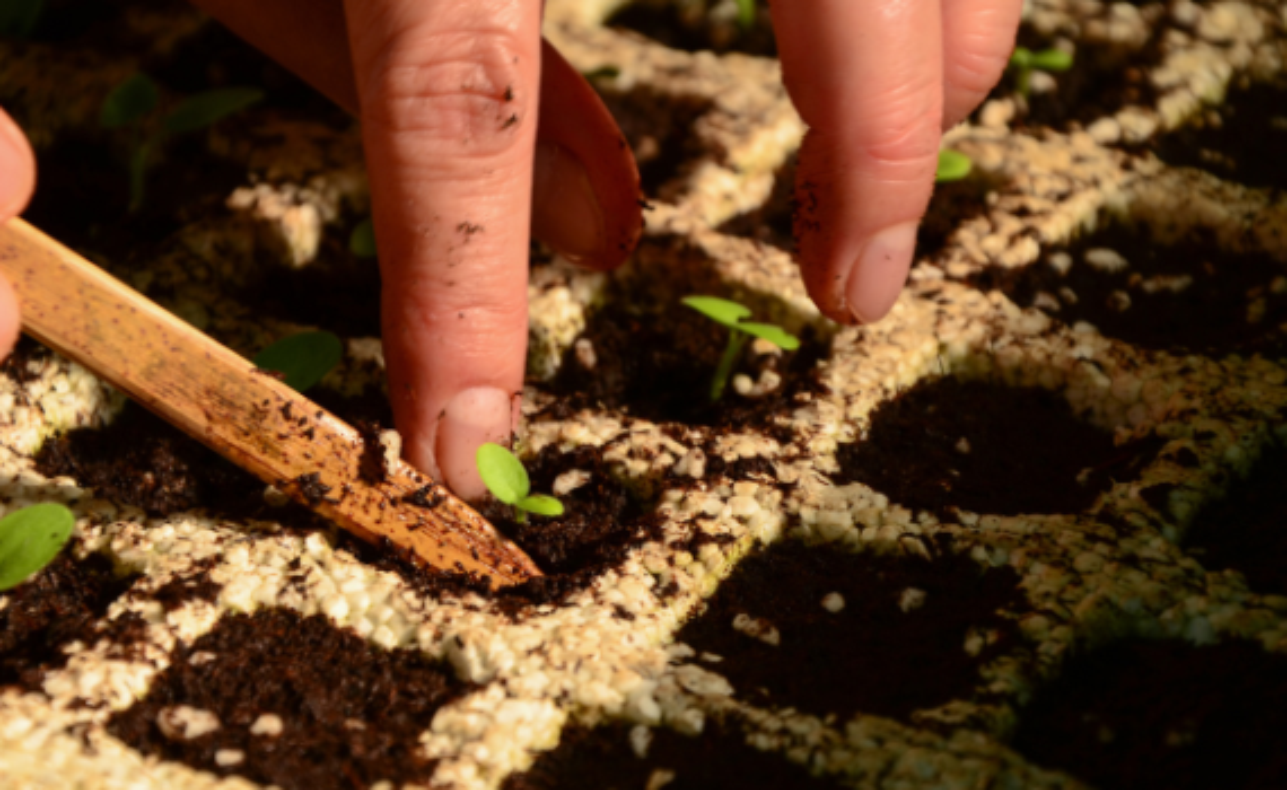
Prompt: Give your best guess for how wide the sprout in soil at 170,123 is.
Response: 21 millimeters

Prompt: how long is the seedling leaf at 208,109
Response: 14 millimeters

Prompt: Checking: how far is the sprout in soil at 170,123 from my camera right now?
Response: 207 millimeters

